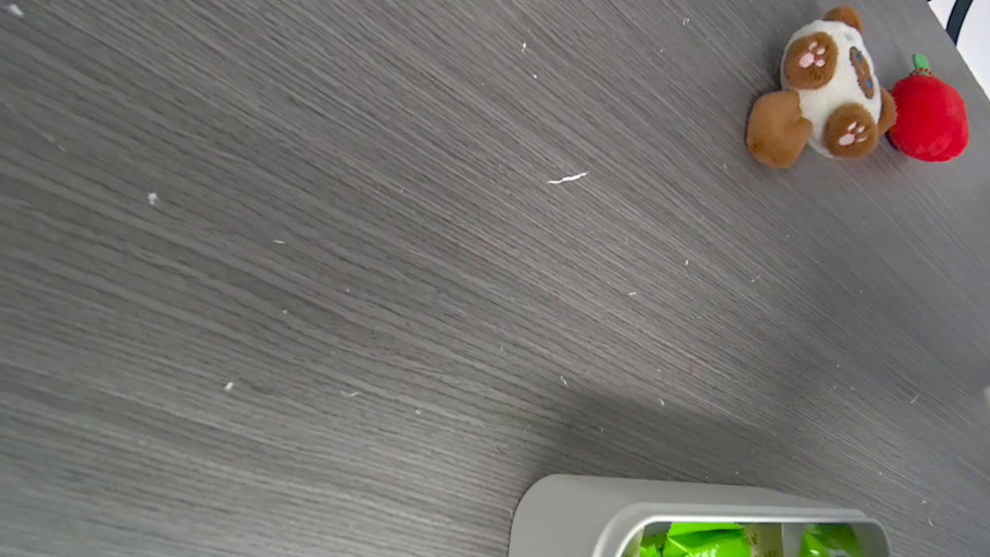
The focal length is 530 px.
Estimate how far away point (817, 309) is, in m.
0.339
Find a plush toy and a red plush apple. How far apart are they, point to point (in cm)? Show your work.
Plush toy: at (834, 108), depth: about 30.4 cm
Red plush apple: at (928, 134), depth: about 37.9 cm
Difference in the image plane: about 11.7 cm
Depth difference = 37.9 - 30.4 = 7.5 cm
Total distance = sqrt(difference in the image plane^2 + depth difference^2) = sqrt(11.7^2 + 7.5^2) = 13.9 cm
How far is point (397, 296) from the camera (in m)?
0.198
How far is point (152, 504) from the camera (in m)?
0.156
